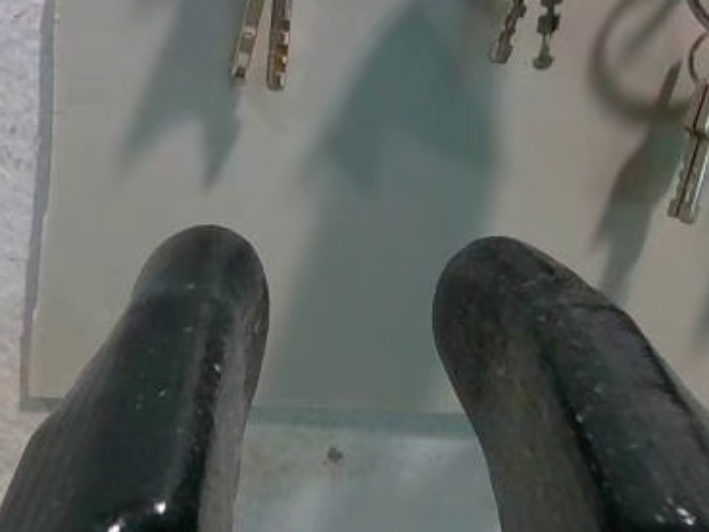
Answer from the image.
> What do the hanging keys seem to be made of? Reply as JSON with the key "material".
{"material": "metal"}
> In the actual world, the spot at pixel column 187, row 406 is how far from the single silver key at pixel column 700, row 125? In cm, please.
about 19.8cm
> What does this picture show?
Two dark gripper fingers point toward a pale panel, with several keys hanging in front of it and casting shadows.
> Given 10cm, is the single silver key at pixel column 700, row 125 nearer the camera than that?
no
> distance camera the spot at pixel column 187, row 406
In cm, please.
about 6.5cm
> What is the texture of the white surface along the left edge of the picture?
rough and bumpy
